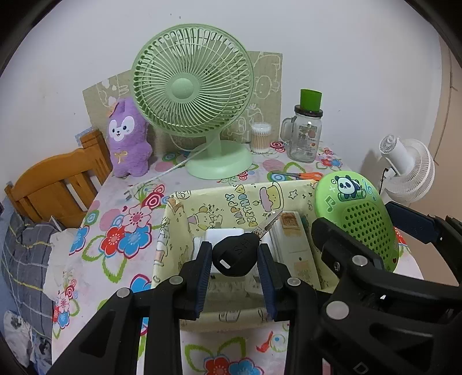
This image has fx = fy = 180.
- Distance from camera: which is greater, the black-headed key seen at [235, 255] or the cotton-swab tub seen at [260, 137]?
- the cotton-swab tub
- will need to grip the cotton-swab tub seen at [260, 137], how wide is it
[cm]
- ~5.3 centimetres
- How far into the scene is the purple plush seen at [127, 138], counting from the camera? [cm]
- ~37.1 centimetres
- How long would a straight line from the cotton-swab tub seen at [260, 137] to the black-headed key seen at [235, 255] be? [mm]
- ~391 millimetres
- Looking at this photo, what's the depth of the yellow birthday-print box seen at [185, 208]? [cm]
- ~22.8 centimetres
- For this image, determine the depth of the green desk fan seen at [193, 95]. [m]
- ~0.235 metres
